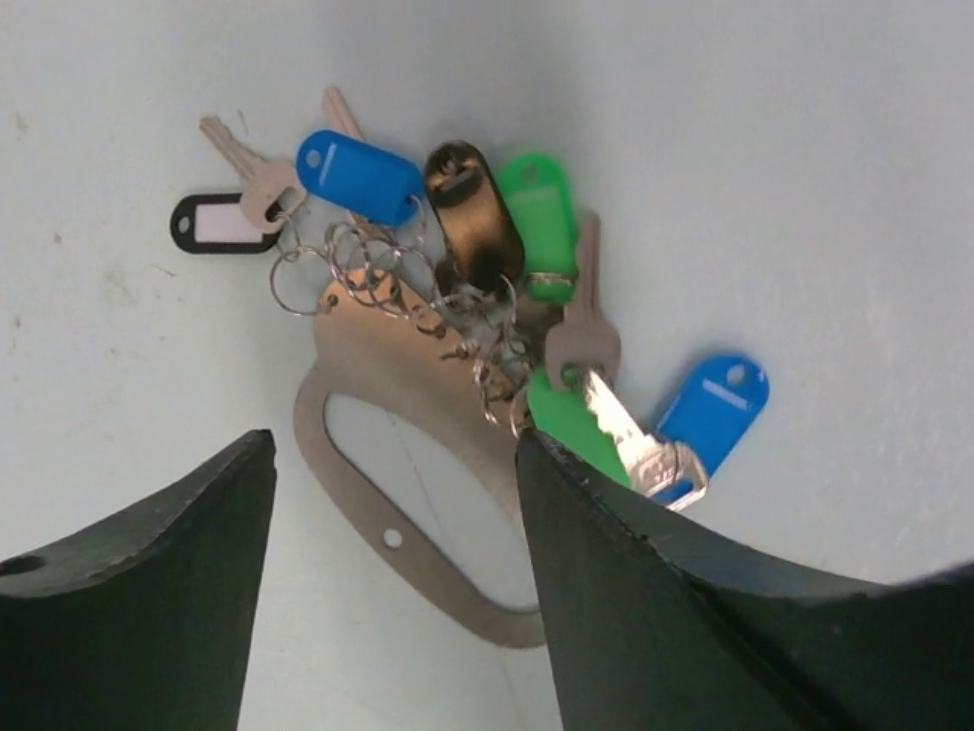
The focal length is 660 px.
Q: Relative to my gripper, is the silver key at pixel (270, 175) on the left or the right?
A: Left.
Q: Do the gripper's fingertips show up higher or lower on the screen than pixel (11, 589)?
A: Higher.
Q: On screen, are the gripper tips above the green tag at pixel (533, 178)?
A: No.
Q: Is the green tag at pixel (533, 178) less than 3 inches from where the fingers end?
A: No.
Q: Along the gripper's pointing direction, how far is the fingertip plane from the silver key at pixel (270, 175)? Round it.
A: 5 inches.
